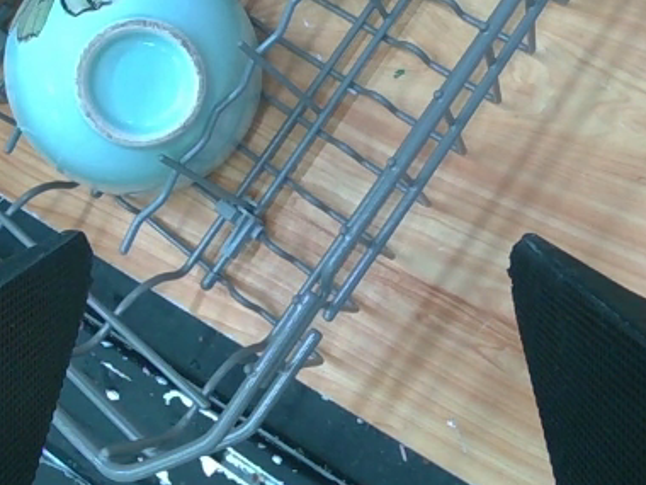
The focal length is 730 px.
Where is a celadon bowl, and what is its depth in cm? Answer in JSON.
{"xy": [124, 62], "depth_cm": 29.9}
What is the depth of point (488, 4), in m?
0.361
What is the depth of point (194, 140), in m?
0.316
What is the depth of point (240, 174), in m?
0.378
